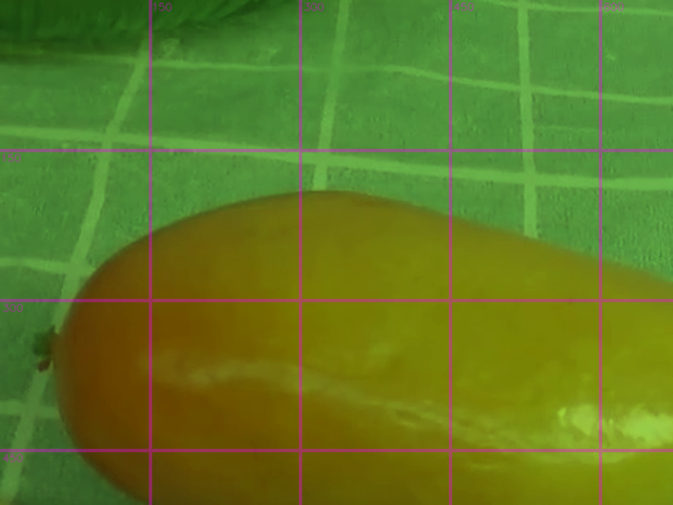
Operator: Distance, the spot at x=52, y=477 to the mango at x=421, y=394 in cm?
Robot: 8.6
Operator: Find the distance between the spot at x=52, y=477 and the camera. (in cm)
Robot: 26.6
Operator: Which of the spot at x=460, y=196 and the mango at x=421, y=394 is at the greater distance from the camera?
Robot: spot at x=460, y=196
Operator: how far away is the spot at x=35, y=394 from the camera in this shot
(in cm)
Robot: 28.1
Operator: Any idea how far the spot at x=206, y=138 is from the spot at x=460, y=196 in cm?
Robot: 6.0
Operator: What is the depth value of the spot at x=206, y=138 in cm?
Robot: 34.0
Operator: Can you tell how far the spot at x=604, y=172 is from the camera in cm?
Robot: 33.6
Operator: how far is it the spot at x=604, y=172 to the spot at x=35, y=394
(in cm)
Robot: 13.8
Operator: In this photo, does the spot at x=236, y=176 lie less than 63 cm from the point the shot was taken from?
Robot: Yes.
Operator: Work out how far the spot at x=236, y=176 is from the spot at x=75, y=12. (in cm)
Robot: 5.2
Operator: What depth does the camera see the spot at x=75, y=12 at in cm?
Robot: 33.7
